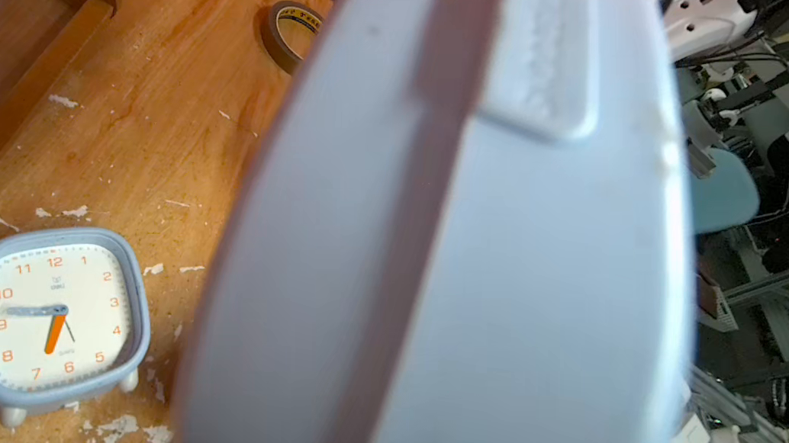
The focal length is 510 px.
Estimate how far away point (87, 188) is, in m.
0.367
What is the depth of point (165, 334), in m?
0.347
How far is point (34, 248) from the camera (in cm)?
30.1
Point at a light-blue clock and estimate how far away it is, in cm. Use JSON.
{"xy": [53, 308], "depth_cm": 29.0}
